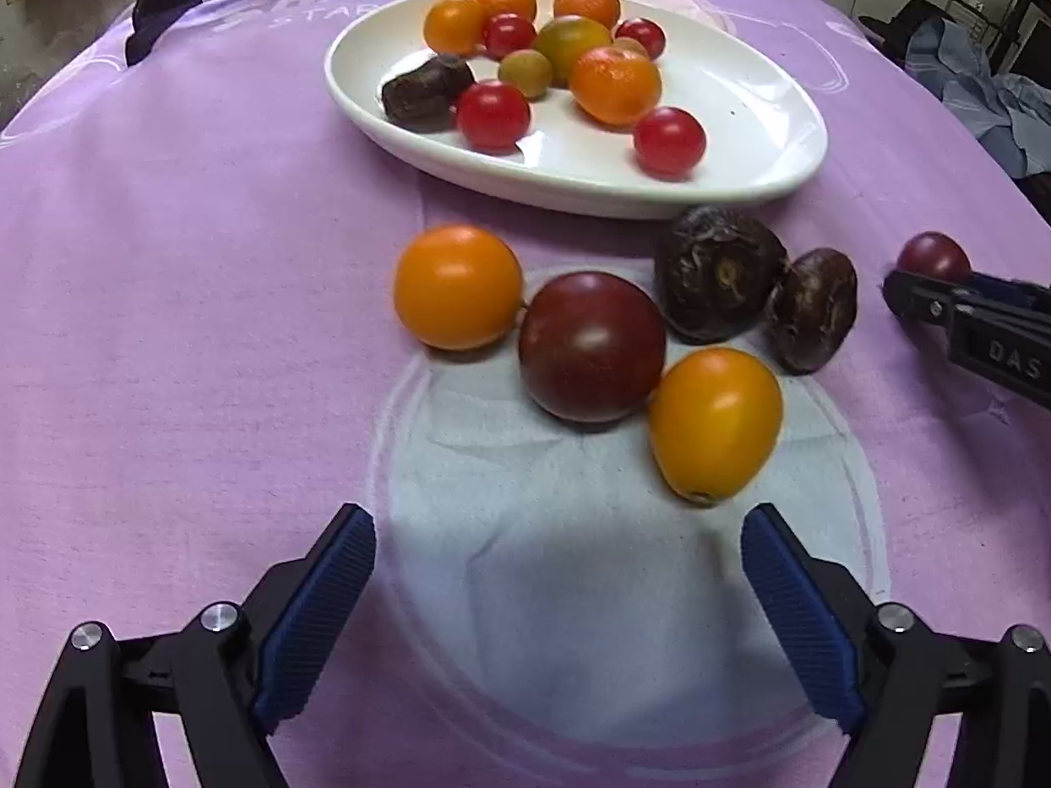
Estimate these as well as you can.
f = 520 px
Tell me the distance between the camera and the dark red tomato seen at <591, 345>. Answer in a sentence.
Answer:
The dark red tomato seen at <591, 345> appears at a camera distance of 130 millimetres.
With the gripper opened to 72 millimetres, will the dark red tomato seen at <591, 345> fit between the fingers?
Answer:
yes
closer one? the white oval plate / the orange tomato seen at <456, 285>
Answer in a sentence.
Answer:
Looking at the white oval plate and the orange tomato seen at <456, 285>, what sits nearer the lens is the orange tomato.
how far is the orange tomato seen at <456, 285> from the white oval plate seen at <732, 157> in real life
Answer in a sentence.
Answer:
From the white oval plate to the orange tomato seen at <456, 285> it is 172 millimetres.
Find the true width of the orange tomato seen at <456, 285>. Answer in a sentence.
Answer:
The physical width of the orange tomato seen at <456, 285> comes out to 38 millimetres.
Need depth of the yellow-orange tomato seen at <714, 423> from the camera. Answer in a sentence.
Answer:
Measured from the camera, the yellow-orange tomato seen at <714, 423> is 123 millimetres away.
